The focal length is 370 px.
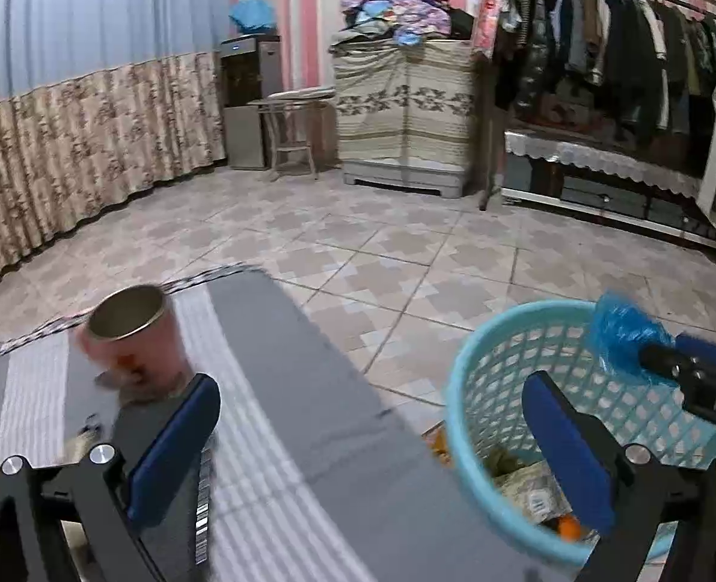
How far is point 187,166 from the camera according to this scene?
249.4 cm

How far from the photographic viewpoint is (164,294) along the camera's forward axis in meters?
0.261

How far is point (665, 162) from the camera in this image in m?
1.350

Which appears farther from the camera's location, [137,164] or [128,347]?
[137,164]

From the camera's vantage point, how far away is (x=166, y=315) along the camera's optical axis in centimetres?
24.9

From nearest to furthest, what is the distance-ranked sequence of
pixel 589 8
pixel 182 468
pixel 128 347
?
pixel 182 468 → pixel 128 347 → pixel 589 8

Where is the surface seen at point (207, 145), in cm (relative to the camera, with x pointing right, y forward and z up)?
(-117.6, 256.5, 111.2)

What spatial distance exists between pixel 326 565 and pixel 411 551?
0.047 m

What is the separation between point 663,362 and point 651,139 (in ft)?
5.767

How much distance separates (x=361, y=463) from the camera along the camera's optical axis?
22.0 centimetres

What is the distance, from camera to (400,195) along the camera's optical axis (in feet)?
6.505

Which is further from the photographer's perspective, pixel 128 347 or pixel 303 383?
pixel 303 383

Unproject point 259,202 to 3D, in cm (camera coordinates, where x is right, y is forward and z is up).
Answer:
(-55.3, 199.0, 48.8)

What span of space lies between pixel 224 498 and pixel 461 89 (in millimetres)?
1903

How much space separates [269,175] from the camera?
2.459 m

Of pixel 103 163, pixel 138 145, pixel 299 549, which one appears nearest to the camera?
pixel 299 549

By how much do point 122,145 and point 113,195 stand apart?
1.118 ft

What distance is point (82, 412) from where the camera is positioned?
239mm

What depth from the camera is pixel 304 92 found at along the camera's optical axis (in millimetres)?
2031

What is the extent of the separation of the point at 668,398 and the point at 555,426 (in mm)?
296

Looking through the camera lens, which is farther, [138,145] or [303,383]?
[138,145]

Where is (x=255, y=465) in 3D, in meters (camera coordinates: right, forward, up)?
(-0.067, 0.217, -0.114)

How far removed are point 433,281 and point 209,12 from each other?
103.62 inches
